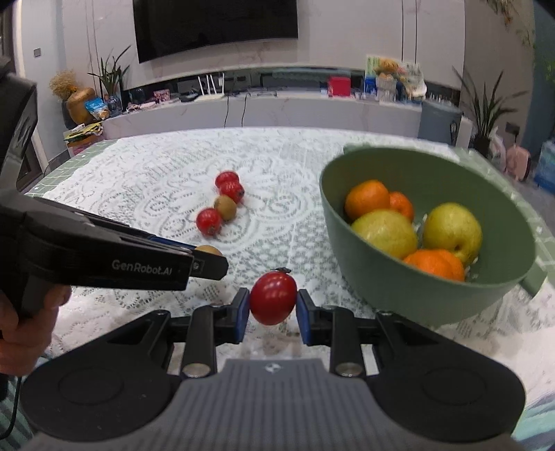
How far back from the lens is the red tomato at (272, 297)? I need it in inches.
5 inches
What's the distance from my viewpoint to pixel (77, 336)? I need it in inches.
7 inches
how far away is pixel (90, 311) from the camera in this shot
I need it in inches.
8 inches
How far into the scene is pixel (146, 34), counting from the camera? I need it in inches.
53 inches
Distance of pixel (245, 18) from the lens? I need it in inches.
49 inches
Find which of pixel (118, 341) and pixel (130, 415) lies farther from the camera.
Pixel (118, 341)
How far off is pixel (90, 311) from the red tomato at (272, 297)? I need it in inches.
8 inches
